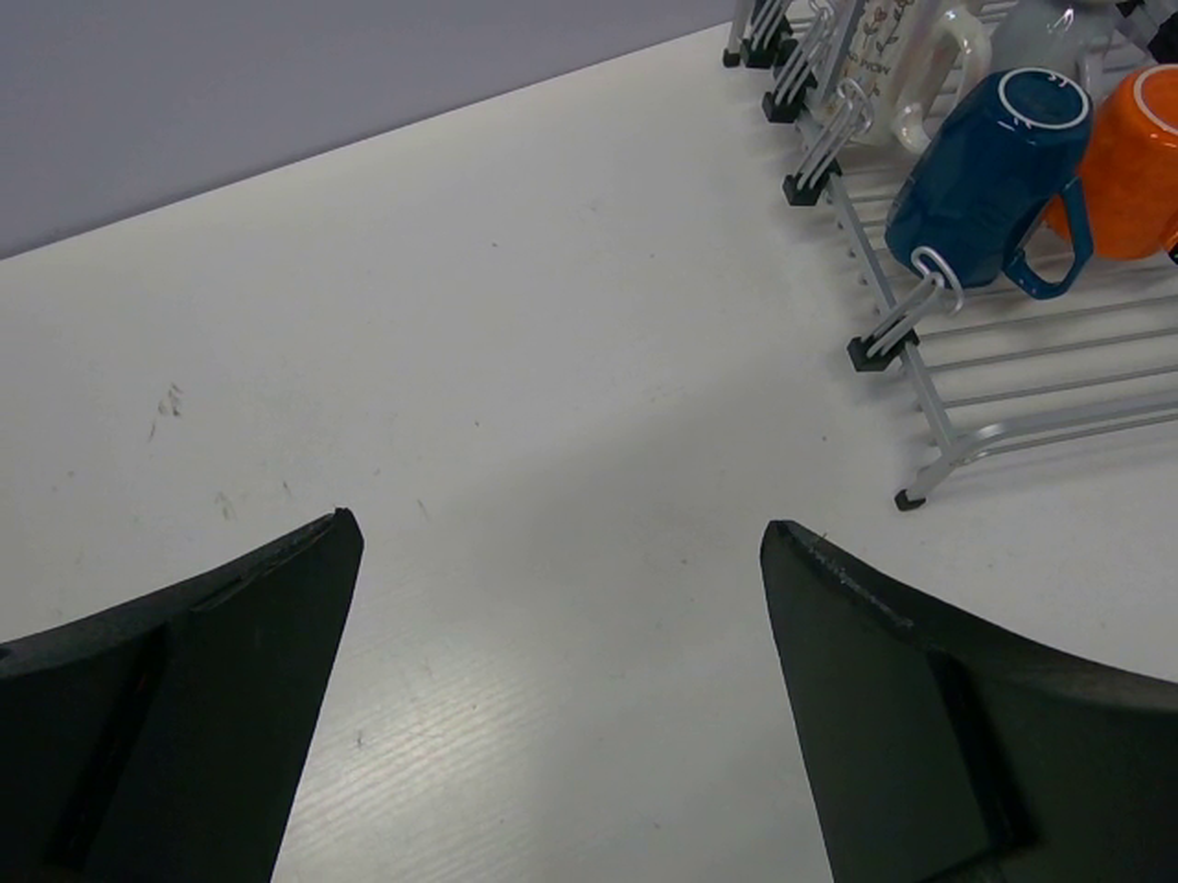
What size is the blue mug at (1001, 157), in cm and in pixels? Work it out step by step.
True size ≈ 12.6 cm
Edges: (982, 285), (1015, 70)
Apparent size = sqrt((1015 - 982)^2 + (285 - 70)^2) = 218 px
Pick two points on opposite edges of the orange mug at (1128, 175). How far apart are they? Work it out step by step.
True size ≈ 11.2 cm
Edges: (1128, 78), (1128, 260)
Apparent size = 260 - 78 = 182 px
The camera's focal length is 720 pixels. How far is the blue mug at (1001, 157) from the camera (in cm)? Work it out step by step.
Distance from the camera = focal length * true size / apparent size = 720 * 12.6 / 218 = 41.6 cm
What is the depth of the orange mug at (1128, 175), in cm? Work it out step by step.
Distance from the camera = focal length * true size / apparent size = 720 * 11.2 / 182 = 44.3 cm
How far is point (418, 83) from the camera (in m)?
0.559
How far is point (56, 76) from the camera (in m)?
0.446
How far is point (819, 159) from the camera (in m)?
0.467
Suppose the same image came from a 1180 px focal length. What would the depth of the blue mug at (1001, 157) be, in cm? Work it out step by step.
Distance from the camera = focal length * true size / apparent size = 1180 * 12.6 / 218 = 68.2 cm
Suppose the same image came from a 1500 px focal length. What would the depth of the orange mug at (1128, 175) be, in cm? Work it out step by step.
Distance from the camera = focal length * true size / apparent size = 1500 * 11.2 / 182 = 92.3 cm
